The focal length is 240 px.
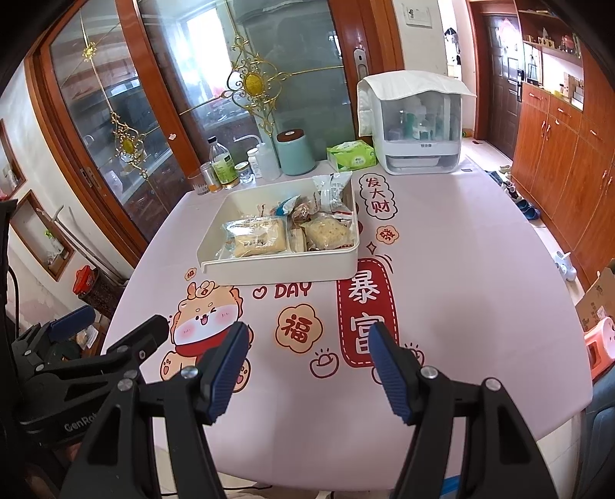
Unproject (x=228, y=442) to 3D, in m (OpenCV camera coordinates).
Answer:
(-0.123, 0.275, 0.269)

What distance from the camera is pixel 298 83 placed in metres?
0.59

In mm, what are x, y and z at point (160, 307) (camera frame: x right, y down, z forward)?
(-358, 105, 480)

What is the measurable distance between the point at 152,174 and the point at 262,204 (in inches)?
28.18

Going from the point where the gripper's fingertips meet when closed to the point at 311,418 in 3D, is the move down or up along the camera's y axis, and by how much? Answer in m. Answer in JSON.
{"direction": "down", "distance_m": 0.182}

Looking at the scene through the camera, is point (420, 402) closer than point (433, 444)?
No

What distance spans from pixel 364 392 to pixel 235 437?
8.25 inches

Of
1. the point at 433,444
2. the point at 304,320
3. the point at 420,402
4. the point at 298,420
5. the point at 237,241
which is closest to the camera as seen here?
the point at 433,444

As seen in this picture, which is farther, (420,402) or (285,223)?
(285,223)

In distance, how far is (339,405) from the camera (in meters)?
0.29

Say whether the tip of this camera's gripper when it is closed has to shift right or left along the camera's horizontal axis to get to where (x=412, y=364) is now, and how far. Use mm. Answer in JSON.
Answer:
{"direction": "right", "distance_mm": 42}

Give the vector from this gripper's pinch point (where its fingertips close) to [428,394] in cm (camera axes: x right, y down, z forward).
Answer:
(4.3, 1.1, -6.1)

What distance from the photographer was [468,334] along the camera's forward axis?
0.30 m

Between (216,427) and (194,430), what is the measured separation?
33.3 centimetres

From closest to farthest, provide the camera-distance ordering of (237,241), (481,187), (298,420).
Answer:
(298,420)
(237,241)
(481,187)

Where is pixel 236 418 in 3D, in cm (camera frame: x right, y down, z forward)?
(-11.2, 23.9, 29.6)

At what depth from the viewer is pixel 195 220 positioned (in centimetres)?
69.5

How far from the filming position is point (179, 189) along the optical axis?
3.047 feet

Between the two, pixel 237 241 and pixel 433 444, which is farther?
pixel 237 241

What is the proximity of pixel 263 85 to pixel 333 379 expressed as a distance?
2.665 ft

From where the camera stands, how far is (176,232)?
0.68m

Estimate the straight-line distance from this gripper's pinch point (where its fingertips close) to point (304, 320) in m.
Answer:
0.27

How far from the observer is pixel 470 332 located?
301 millimetres

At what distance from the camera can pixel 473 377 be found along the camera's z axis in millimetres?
255

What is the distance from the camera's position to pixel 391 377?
0.09m

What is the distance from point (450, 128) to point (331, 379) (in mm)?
663

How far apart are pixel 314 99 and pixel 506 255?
0.71 metres
